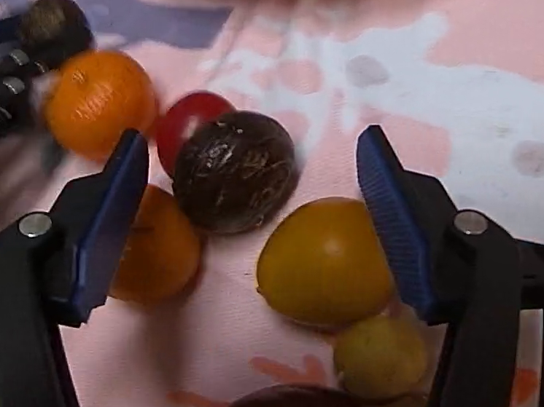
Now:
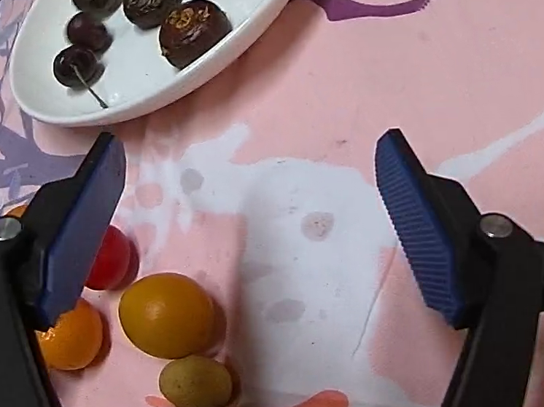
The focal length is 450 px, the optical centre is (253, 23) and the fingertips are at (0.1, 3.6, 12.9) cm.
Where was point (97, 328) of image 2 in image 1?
[191, 245]
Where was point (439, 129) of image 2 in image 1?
out of view
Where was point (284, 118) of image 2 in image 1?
[492, 22]
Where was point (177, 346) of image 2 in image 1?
[360, 295]
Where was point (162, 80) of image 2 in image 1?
out of view
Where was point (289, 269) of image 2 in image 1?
[496, 205]
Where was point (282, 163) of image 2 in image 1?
[491, 74]
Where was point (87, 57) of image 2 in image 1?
out of view
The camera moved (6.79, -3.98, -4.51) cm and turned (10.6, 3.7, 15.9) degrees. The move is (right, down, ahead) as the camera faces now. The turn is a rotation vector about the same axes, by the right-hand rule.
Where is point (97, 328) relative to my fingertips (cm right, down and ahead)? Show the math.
Same point in image 1: (191, 245)
Lens distortion: too large to triangulate
Depth ≈ 15.7 cm
Right of the camera ≈ -6.9 cm
Down from the camera ≈ 13.6 cm
From the fingertips = (right, down, depth) - fingertips = (-6.9, 13.6, 15.7) - (0.1, 3.6, 12.9) = (-7.0, 10.0, 2.8) cm
Would the fingertips close on that exact spot? no
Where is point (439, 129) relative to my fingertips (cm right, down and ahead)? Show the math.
Same point in image 1: out of view, so can't triangulate
Depth ≈ 16.2 cm
Right of the camera ≈ 7.3 cm
Down from the camera ≈ 4.2 cm
From the fingertips = (right, down, depth) - fingertips = (7.3, 4.2, 16.2) - (0.1, 3.6, 12.9) = (7.2, 0.6, 3.3) cm
Would the fingertips close on that exact spot? no
